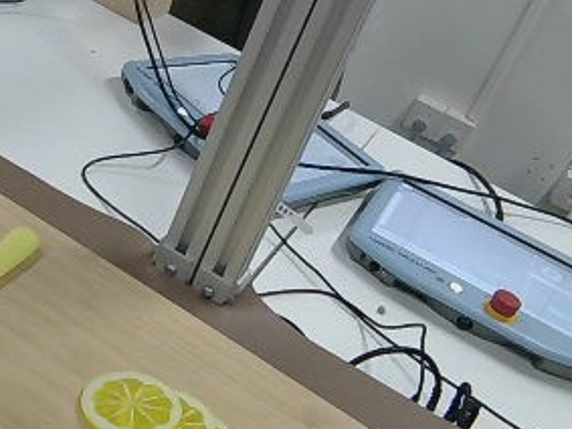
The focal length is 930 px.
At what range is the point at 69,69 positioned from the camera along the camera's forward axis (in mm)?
1141

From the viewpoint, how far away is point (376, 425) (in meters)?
0.66

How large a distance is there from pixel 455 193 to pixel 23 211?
704 millimetres

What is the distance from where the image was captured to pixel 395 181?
1.16 m

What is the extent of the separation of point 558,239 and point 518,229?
69 mm

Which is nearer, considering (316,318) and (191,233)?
(191,233)

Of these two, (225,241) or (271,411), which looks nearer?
(271,411)

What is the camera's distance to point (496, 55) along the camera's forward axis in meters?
2.51

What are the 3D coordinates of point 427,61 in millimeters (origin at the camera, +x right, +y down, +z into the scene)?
(380, -414, 2574)

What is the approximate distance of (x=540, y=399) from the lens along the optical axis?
95.0cm

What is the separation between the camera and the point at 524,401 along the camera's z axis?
3.069 feet

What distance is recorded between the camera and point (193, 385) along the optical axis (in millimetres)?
589

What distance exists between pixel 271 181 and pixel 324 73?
0.277 feet

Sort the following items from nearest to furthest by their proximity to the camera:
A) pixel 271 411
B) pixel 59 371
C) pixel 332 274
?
pixel 59 371 < pixel 271 411 < pixel 332 274

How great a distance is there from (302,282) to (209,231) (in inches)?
12.03

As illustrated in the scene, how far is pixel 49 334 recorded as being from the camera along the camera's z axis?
0.57 metres

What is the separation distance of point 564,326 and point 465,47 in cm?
161.0

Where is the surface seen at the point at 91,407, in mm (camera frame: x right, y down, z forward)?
(-112, 111, 533)

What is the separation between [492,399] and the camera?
0.92m

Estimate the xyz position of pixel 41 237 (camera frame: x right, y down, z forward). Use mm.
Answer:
(-171, 16, 643)

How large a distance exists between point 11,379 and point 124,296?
0.386 feet

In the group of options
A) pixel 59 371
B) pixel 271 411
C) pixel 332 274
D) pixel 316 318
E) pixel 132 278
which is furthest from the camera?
pixel 332 274
